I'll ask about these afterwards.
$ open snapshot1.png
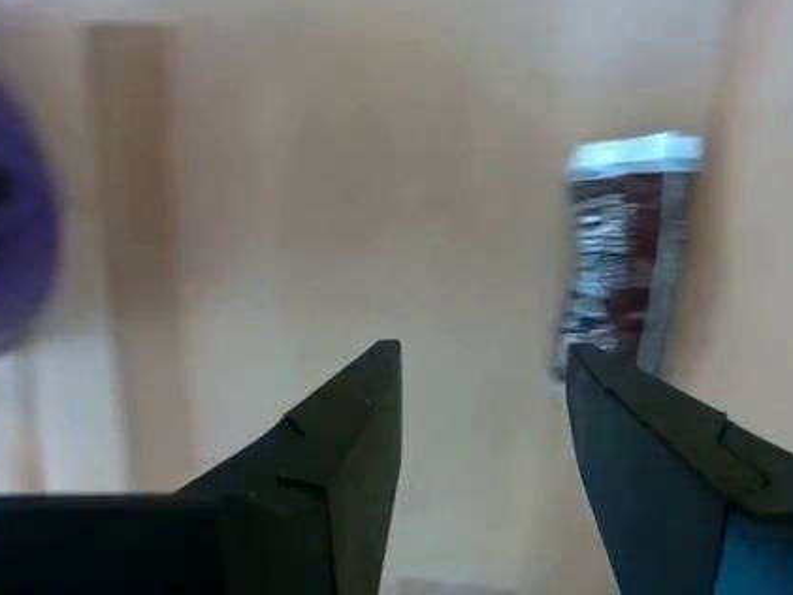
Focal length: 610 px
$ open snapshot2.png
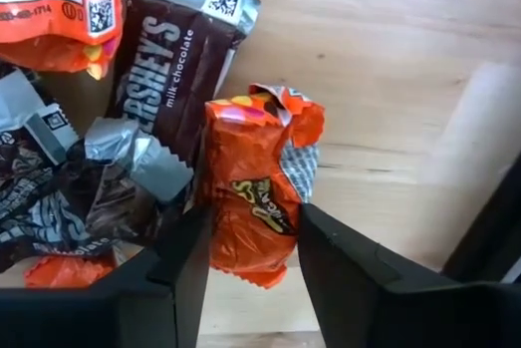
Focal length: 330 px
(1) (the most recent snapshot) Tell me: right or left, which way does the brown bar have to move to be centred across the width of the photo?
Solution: right
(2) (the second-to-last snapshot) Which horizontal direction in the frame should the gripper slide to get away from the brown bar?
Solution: left
